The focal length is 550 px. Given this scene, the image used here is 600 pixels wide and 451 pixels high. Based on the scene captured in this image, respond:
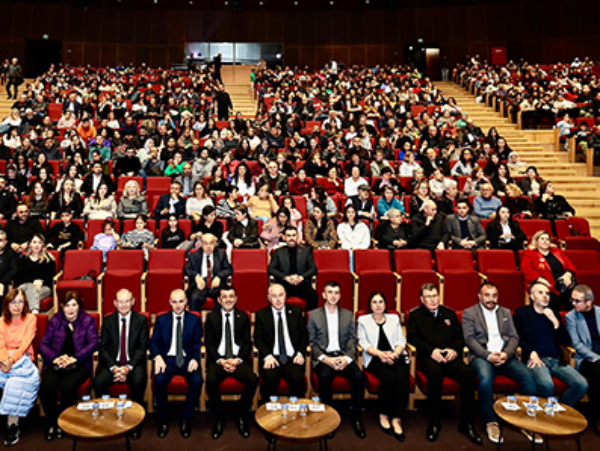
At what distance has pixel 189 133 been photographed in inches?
293

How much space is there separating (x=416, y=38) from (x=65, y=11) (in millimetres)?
11034

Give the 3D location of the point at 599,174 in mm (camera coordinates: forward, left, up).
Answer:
(7793, -3971, 679)

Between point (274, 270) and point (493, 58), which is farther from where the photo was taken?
point (493, 58)

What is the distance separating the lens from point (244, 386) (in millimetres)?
3124

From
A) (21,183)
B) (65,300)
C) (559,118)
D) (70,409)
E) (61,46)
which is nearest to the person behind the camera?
(70,409)

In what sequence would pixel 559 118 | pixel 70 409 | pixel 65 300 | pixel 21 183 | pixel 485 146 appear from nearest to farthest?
pixel 70 409
pixel 65 300
pixel 21 183
pixel 485 146
pixel 559 118

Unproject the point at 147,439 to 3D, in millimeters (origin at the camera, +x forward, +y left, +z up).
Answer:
(2890, 824, -1145)

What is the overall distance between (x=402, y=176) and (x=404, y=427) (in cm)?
457

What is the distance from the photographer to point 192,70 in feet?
51.3

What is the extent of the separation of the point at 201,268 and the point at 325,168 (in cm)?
303

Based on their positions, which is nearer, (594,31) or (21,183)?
(21,183)

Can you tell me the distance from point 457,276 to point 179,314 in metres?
2.15

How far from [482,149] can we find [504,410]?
212 inches

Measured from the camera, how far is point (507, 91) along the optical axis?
11.4 metres

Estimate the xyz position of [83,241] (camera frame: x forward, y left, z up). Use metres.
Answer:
(4.90, 1.99, -0.15)

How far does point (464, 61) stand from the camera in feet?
57.7

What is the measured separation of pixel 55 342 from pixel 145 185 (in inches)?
140

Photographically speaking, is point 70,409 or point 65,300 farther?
point 65,300

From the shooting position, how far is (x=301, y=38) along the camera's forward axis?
17934 millimetres

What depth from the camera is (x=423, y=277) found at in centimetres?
423

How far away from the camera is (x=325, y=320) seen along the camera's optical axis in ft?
11.1

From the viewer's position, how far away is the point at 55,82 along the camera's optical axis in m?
11.4
